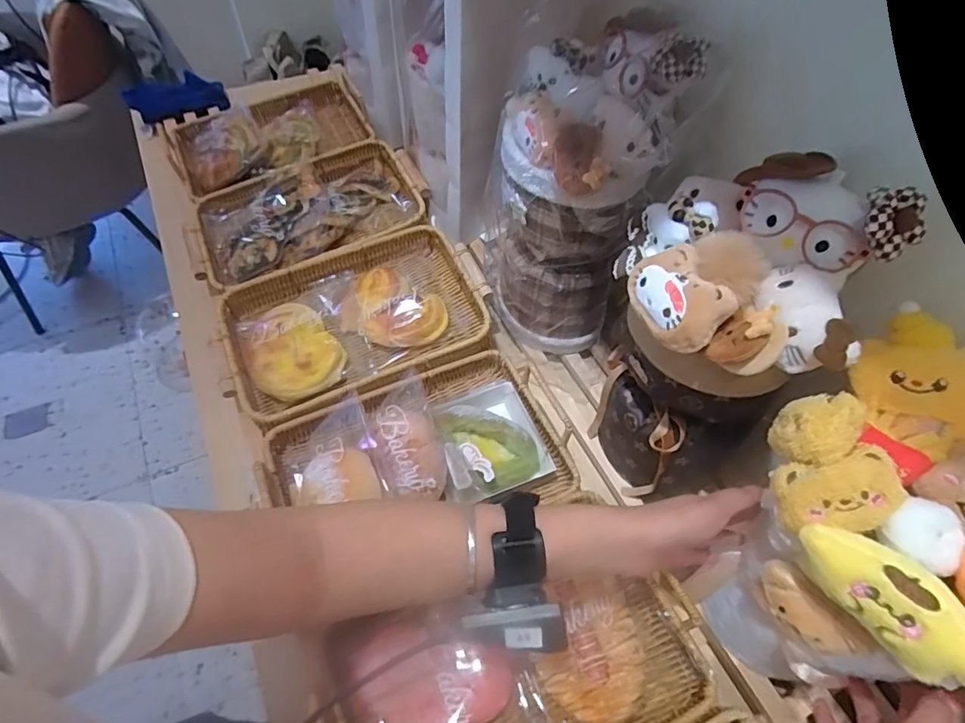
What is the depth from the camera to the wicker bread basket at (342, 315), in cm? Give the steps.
Opposite edges: (230, 366), (465, 281)
True size across the line of sight ≈ 31.1 cm
Size in pixels = √((465 − 230)² + (366 − 281)²) = 250 px
Focal length ≈ 520 px
Depth = focal length × true size / size in pixels = 520 × 31.1 / 250 = 64.7 cm
